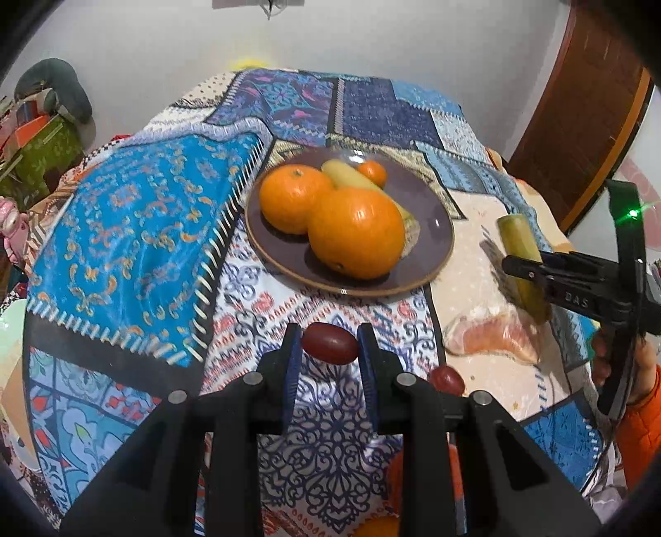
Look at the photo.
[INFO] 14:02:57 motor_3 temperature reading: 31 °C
Tell me the distance from the viewpoint to the purple plate at column 434, row 231. Measure in centimetres. Format: JSON
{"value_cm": 22.8}

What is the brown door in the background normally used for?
It is used to open or close off the entrance to a room.

Give me the depth of the wrapped citrus segment at column 492, row 337. Measure in centimetres. Format: JSON
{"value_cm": 16.7}

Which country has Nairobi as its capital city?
Kenya

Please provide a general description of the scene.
A table covered with a patterned patchwork cloth holds a plate of fruit, with further pieces of food lying on the cloth. Black gripper jaws extend from the bottom of the view, and a person in an orange sleeve holds another black device at the right. A pale wall and a brown door are visible in the background.

Could you figure out which of the surface at column 283, row 63 and the dark red grape at column 329, row 344 is farther away? Format: JSON
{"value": "surface at column 283, row 63"}

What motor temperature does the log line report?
31 °C

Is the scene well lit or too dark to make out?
Well lit

